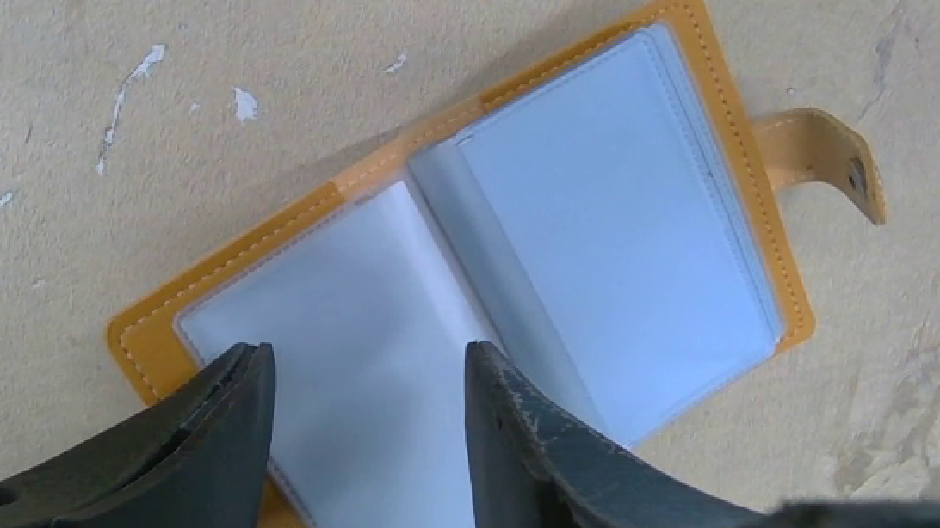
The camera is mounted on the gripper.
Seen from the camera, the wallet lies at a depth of 173 mm.
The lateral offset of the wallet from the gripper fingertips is 42 mm right.
